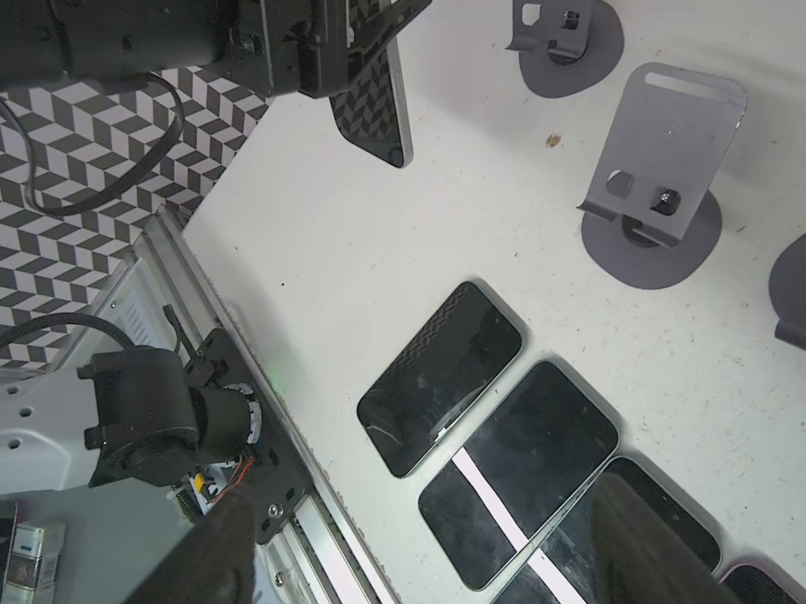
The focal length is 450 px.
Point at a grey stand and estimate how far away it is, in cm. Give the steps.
Location: (650, 224)
Edges: (634, 286), (683, 70)
Apparent span = √((683 − 634)² + (286 − 70)²) = 221 px
Real span ≈ 13.5 cm
Depth = focal length × real span / apparent span = 450 × 13.5 / 221 = 27.5 cm
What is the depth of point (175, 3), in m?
0.162
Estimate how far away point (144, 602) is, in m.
0.064
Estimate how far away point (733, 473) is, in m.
0.260
